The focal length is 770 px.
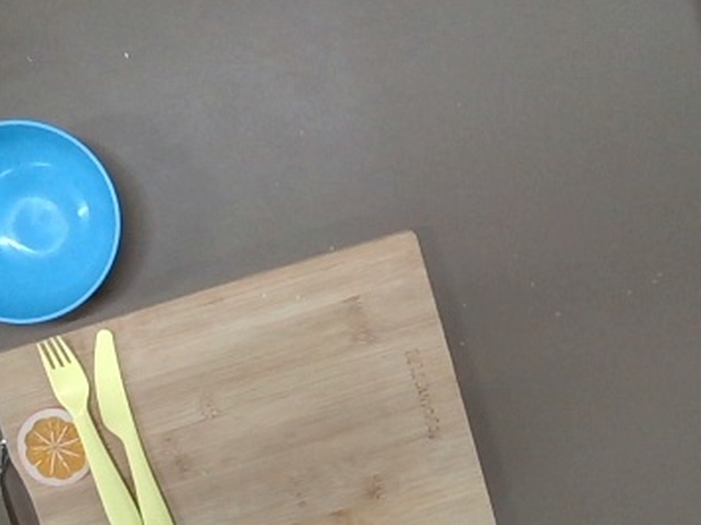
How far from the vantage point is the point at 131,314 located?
534mm

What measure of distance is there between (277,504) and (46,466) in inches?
6.70

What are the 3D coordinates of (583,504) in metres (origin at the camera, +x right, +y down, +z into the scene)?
(0.174, 0.183, 0.598)

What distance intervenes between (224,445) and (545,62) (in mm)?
363

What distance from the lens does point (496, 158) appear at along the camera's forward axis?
0.577 m

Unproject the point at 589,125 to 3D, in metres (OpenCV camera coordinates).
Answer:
(0.172, -0.100, 0.585)

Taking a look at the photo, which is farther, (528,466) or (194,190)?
(528,466)

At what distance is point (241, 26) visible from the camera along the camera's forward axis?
548mm

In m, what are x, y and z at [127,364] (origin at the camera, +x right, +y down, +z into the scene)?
(-0.161, 0.073, 0.534)

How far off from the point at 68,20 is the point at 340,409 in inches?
13.46

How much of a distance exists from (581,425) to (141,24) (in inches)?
17.28

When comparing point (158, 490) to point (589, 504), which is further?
point (589, 504)

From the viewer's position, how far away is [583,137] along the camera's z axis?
23.00 inches

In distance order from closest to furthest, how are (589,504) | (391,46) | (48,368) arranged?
(48,368)
(391,46)
(589,504)

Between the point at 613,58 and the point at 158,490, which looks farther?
the point at 613,58

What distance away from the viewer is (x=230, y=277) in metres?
0.555

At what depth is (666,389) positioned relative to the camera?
23.71 inches

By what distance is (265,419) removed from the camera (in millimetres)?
549

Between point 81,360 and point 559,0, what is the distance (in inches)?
16.95

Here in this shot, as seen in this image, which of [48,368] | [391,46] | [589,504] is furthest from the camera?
[589,504]

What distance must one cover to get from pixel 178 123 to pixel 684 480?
464 mm

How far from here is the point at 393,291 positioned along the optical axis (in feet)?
1.826

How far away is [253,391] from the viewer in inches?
21.54
